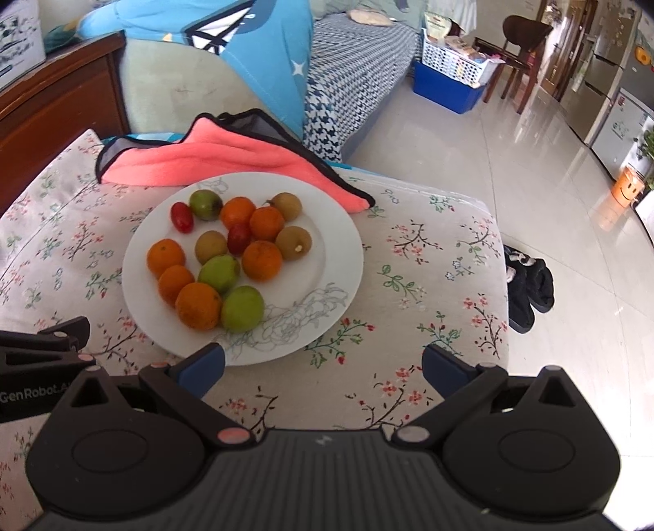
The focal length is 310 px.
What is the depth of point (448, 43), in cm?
111.2
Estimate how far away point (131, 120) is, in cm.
39.7
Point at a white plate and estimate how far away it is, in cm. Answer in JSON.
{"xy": [312, 290], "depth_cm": 23.2}
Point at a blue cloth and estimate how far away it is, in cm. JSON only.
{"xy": [262, 39], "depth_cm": 26.3}
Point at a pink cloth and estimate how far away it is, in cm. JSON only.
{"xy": [212, 150], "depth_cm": 30.1}
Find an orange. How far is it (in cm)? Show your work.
Position in the image: (262, 257)
Endpoints: (255, 280), (268, 241)
Size in the image = sqrt((268 - 255)**2 + (280 - 241)**2) = 41 px
Physical size ~ 3.0 cm
Distance = focal length * physical size / size in the image = 310 * 3.0 / 41 = 22.7 cm
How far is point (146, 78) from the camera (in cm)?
33.0
